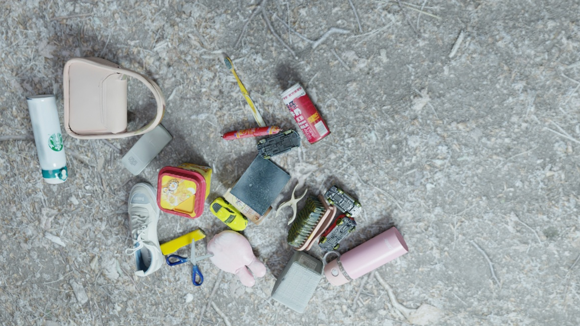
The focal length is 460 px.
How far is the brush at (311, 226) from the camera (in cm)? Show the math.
Edges: (325, 199), (295, 249)
True size parallel to the image plane ≈ 13.8 cm
Size in pixels = √((325 − 295)² + (249 − 199)²) = 58 px
Depth = focal length × true size / size in pixels = 460 × 13.8 / 58 = 109.4 cm
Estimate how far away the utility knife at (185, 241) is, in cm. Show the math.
Edges: (161, 251), (204, 232)
True size parallel to the image plane ≈ 12.3 cm
Size in pixels = √((204 − 161)² + (251 − 232)²) = 47 px
Depth = focal length × true size / size in pixels = 460 × 12.3 / 47 = 120.4 cm
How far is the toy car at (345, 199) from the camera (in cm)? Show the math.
Edges: (327, 190), (359, 213)
True size parallel to the image plane ≈ 9.2 cm
Size in pixels = √((359 − 327)² + (213 − 190)²) = 39 px
Depth = focal length × true size / size in pixels = 460 × 9.2 / 39 = 108.5 cm
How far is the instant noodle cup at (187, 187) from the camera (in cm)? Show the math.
Edges: (157, 190), (209, 190)
True size parallel to the image plane ≈ 12.6 cm
Size in pixels = 209 − 157 = 52 px
Depth = focal length × true size / size in pixels = 460 × 12.6 / 52 = 111.5 cm
